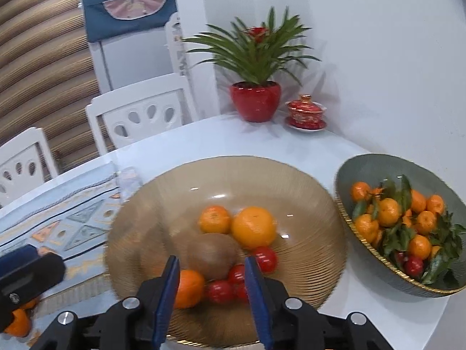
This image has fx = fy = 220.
1. Suppose you trimmed away the right half of the picture. Would most of the green bowl at 372,169 remain?
no
2. If you slide a card upward over the picture from the bottom, which of the kiwi or the potted plant disappears later?
the potted plant
3. Which way should the camera pan to push the green bowl at 372,169 further from the centre of the view, right or left?
left
